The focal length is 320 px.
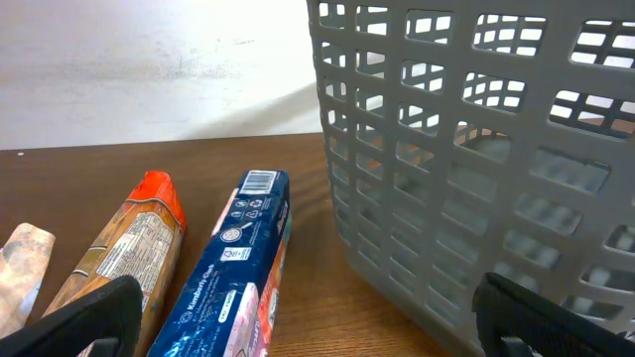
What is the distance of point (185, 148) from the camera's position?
57.8 cm

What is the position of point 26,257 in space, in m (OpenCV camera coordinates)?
(-0.296, 0.079, 0.324)

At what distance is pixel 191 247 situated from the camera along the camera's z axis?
36.2cm

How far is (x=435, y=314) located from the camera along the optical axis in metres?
0.239

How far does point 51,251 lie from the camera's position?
357 millimetres

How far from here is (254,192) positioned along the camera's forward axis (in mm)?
323

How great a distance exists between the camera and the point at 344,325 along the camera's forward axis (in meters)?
0.278

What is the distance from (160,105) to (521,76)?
0.580 metres

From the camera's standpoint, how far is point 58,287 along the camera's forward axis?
0.317 metres

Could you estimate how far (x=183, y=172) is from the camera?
50.5 centimetres

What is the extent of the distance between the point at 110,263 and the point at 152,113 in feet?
1.270

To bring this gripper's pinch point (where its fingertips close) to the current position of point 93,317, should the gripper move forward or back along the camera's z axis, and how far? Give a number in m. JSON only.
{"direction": "back", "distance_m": 0.027}

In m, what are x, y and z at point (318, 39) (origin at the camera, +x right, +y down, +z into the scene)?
(0.001, -0.088, 0.202)

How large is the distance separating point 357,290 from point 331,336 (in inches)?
2.15

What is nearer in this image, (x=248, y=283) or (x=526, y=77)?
(x=526, y=77)

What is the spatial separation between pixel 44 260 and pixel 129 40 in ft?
1.146

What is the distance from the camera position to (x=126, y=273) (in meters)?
0.261

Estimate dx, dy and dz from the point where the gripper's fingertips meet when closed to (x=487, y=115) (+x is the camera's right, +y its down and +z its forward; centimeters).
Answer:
(7.4, -6.1, 4.2)

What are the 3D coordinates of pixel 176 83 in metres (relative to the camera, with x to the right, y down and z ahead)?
(-0.243, -0.165, 0.550)

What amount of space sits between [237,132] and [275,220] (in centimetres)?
35.5

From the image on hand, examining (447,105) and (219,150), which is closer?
(447,105)

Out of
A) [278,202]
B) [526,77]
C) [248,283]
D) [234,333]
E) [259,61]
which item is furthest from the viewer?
[259,61]

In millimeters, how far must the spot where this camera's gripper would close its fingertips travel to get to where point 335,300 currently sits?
220

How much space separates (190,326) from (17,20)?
1.855 feet

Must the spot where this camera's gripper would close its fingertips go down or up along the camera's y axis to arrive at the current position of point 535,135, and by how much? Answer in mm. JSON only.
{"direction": "up", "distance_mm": 51}

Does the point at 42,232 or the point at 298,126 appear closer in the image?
the point at 42,232

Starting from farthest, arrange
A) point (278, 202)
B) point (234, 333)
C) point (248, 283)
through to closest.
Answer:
point (278, 202) > point (248, 283) > point (234, 333)
